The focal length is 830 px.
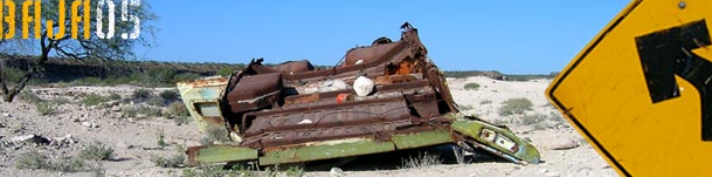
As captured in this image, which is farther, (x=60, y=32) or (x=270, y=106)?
(x=60, y=32)

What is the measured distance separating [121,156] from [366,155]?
4.06 metres

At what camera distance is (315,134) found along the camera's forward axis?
982 cm

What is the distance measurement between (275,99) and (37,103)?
1046cm

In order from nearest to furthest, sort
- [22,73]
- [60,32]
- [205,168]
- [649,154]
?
1. [649,154]
2. [205,168]
3. [60,32]
4. [22,73]

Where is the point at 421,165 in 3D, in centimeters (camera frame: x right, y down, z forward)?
(76, 90, 972)

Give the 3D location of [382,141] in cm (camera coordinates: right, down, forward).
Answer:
(30, 58, 926)

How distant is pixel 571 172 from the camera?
8449mm

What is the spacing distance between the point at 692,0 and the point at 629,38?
0.84ft

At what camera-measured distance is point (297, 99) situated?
1109 centimetres

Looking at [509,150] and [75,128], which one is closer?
[509,150]

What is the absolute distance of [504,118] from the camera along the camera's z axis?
1991 centimetres

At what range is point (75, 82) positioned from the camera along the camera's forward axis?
4187cm

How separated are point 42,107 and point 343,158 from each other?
9605mm

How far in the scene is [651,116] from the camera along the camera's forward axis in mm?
3172

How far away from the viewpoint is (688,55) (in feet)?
10.3

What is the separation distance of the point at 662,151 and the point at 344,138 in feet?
20.9

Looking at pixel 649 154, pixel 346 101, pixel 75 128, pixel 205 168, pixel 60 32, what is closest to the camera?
pixel 649 154

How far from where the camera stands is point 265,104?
10.8 meters

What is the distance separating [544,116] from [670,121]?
631 inches

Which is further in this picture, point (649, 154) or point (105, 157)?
point (105, 157)

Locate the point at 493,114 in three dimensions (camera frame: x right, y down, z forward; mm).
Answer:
(3651, 681, 22176)

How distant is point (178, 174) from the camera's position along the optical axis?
9.21 meters
